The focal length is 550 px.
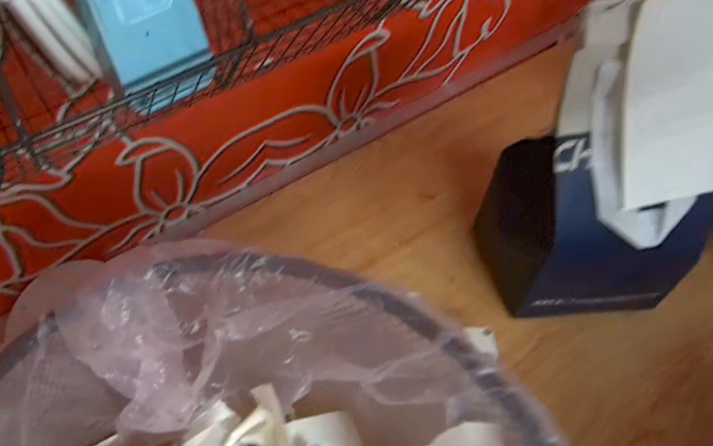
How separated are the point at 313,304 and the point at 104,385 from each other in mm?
96

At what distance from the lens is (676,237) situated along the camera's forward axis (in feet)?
1.605

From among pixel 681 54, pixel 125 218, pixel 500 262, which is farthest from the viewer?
pixel 500 262

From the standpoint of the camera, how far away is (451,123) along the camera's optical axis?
2.254ft

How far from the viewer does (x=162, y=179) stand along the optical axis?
514mm

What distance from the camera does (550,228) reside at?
1.554ft

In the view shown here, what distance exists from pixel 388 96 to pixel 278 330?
49.9 centimetres

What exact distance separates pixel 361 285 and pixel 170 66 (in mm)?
132

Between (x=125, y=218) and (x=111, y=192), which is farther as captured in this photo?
(x=125, y=218)

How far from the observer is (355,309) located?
22.9 centimetres

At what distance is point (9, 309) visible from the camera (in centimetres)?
48.0

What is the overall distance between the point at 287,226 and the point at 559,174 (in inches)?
9.73

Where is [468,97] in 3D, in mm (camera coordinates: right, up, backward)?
(126, 145, -715)

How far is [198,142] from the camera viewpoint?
1.697 ft

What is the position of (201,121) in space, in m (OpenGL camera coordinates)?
(-0.148, 0.091, -0.502)

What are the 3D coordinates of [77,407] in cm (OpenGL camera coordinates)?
(-11.9, -7.5, -22.1)

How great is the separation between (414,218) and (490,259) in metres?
0.079

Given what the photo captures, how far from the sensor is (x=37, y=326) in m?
0.193

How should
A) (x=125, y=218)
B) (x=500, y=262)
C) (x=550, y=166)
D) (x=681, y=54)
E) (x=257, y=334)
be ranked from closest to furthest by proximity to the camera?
(x=257, y=334) → (x=681, y=54) → (x=550, y=166) → (x=125, y=218) → (x=500, y=262)

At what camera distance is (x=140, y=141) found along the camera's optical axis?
464mm

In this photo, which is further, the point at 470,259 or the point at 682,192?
the point at 470,259

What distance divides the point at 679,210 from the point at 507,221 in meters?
0.114

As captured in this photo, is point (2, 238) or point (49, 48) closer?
point (49, 48)
